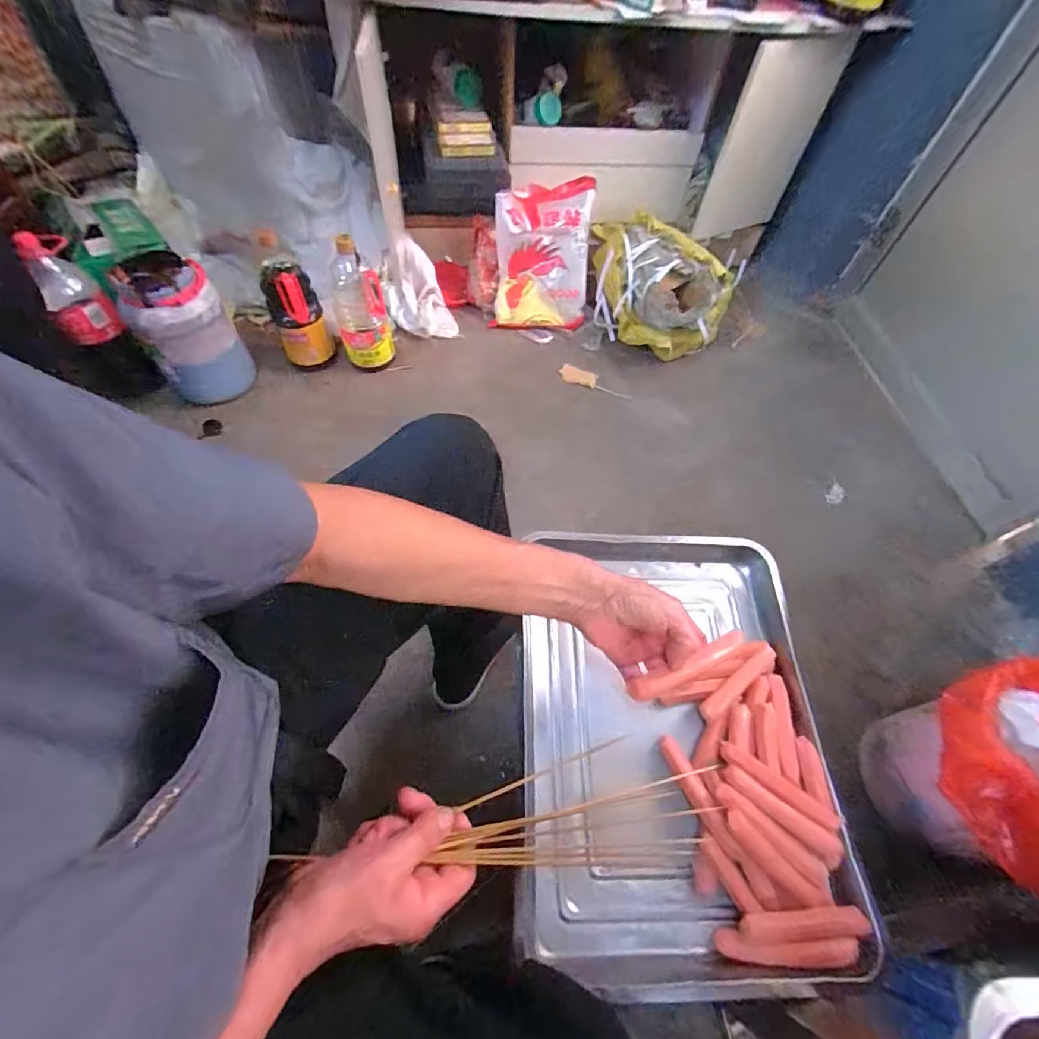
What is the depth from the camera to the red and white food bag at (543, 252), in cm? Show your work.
Opposite edges: (545, 187), (542, 329)
Real size parallel to the image plane ≈ 34.9 cm
Size in the image = sqrt((545 - 542)^2 + (329 - 187)^2) = 142 px
Focal length ≈ 470 px
Distance from the camera = focal length * real size / size in the image = 470 * 34.9 / 142 = 115.5 cm
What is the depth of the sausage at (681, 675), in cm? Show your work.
Opposite edges: (629, 694), (745, 639)
Real size parallel to the image plane ≈ 11.2 cm
Size in the image = sqrt((745 - 629)^2 + (694 - 639)^2) = 128 px
Distance from the camera = focal length * real size / size in the image = 470 * 11.2 / 128 = 41.1 cm
